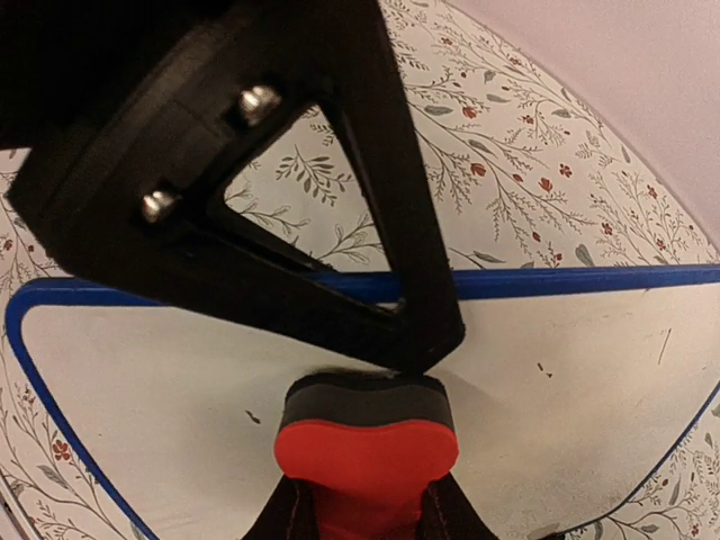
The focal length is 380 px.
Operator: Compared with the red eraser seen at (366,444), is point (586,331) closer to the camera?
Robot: No
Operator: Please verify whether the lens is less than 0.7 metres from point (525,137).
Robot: Yes
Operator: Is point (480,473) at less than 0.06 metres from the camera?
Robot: No
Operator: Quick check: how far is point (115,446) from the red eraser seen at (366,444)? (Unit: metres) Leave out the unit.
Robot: 0.089
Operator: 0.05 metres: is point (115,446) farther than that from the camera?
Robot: Yes
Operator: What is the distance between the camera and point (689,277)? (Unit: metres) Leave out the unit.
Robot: 0.098
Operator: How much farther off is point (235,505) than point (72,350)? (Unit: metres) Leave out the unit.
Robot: 0.038
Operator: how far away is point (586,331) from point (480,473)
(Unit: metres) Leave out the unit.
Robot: 0.069
